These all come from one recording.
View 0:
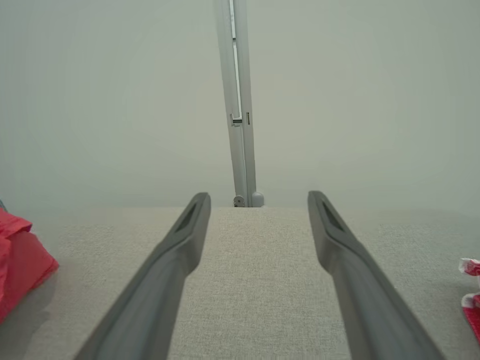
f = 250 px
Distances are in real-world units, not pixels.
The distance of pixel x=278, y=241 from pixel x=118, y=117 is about 632 mm.
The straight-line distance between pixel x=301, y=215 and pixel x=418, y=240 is 185 mm.
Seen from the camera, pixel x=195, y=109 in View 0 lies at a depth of 706 mm.
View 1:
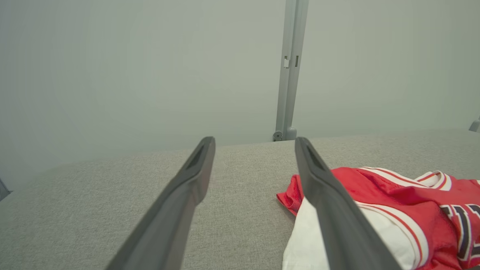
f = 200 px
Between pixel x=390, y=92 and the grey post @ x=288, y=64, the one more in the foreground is the grey post @ x=288, y=64.
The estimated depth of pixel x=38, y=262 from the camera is 204 mm.
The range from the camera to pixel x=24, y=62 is 521 mm.
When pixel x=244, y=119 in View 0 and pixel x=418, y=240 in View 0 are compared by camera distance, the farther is pixel x=244, y=119 in View 0.
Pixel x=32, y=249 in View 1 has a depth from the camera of 218 mm.
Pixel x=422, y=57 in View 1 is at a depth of 677 mm.
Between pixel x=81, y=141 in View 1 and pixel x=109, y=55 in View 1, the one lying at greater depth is pixel x=81, y=141 in View 1.
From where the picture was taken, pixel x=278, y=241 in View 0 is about 379 mm away.
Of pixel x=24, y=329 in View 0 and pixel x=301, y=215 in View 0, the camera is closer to pixel x=24, y=329 in View 0.
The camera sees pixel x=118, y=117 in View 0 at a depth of 752 mm.
